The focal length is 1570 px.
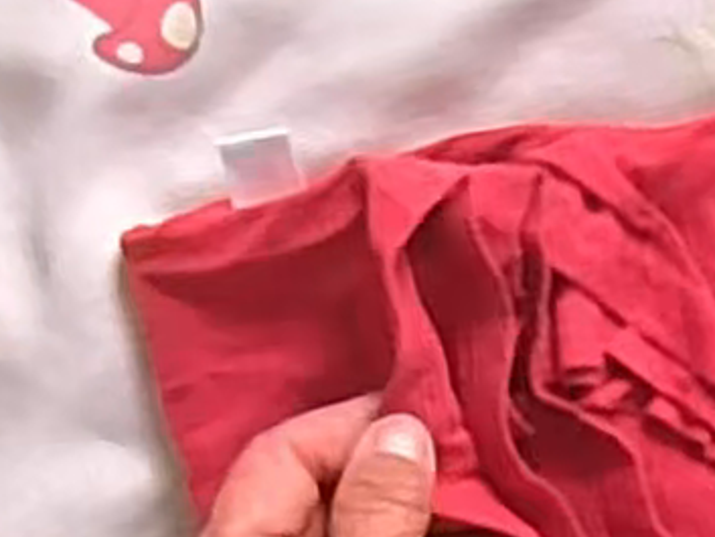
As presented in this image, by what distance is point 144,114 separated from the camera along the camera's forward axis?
43.5 cm

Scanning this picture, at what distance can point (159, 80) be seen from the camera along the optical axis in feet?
1.422

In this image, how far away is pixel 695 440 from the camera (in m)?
0.404

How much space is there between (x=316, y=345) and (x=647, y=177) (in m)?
0.096

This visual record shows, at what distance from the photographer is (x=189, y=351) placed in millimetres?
419

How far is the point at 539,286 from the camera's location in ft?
1.283

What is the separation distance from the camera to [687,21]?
40.2cm

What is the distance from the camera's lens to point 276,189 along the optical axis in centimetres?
40.8

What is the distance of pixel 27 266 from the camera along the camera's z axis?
0.451 m

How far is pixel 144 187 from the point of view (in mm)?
436

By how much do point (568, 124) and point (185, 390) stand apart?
124 mm

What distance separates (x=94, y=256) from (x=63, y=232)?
0.011m

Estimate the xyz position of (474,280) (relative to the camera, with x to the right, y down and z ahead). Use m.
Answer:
(0.029, 0.003, 0.387)

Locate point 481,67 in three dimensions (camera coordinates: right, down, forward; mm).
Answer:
(33, -53, 411)

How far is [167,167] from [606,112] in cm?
12.1

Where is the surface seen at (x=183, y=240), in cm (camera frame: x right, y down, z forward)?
(-4.5, -0.7, 41.1)
